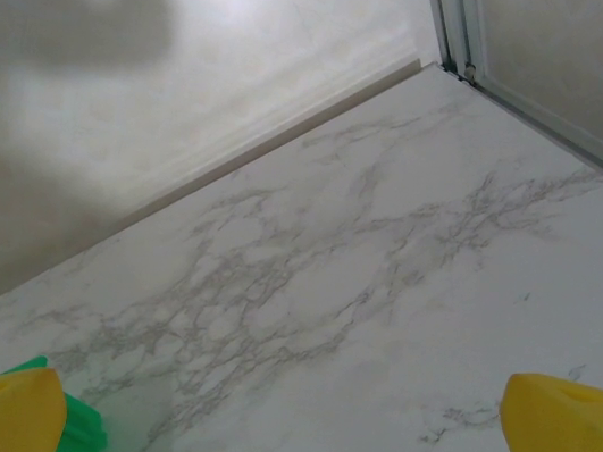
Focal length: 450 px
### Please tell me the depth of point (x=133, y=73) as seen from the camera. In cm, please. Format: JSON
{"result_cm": 43.8}

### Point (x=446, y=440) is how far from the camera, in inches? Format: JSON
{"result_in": 9.9}

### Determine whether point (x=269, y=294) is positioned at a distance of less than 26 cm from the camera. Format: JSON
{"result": false}

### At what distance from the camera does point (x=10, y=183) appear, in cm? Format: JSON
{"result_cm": 46.4}

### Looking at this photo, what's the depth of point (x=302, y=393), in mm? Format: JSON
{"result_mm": 299}

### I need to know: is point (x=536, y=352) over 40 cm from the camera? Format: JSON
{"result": false}

